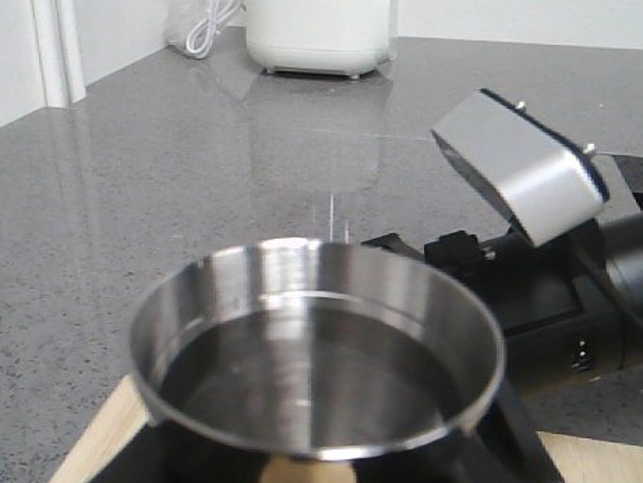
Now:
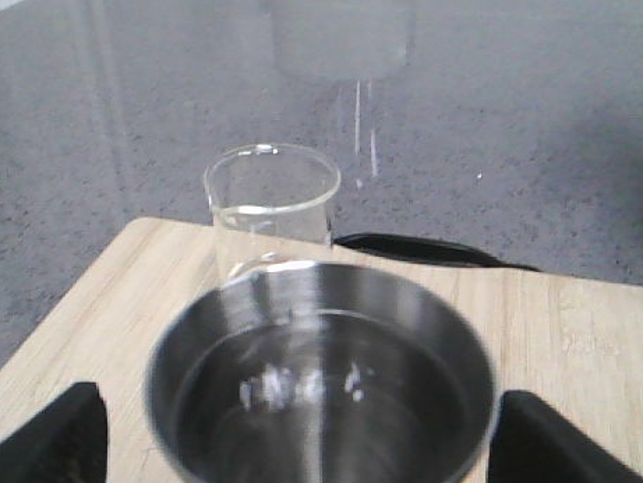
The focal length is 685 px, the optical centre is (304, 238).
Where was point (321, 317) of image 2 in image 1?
moved
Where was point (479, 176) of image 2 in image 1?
hidden
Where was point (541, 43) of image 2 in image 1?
hidden
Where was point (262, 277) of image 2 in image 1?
moved
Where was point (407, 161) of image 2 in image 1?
hidden
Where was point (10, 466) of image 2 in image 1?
on the gripper
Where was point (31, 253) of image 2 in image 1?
[23, 407]
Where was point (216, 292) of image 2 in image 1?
moved
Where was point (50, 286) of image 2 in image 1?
[44, 446]
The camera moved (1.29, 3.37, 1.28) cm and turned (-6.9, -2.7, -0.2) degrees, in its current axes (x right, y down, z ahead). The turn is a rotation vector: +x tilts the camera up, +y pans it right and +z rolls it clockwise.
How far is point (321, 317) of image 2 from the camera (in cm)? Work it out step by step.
Match in image 1: it moved, so can't triangulate
Estimated depth ≈ 11.3 cm
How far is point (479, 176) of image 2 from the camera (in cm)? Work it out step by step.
Match in image 1: hidden, so can't triangulate
Estimated depth ≈ 41.1 cm
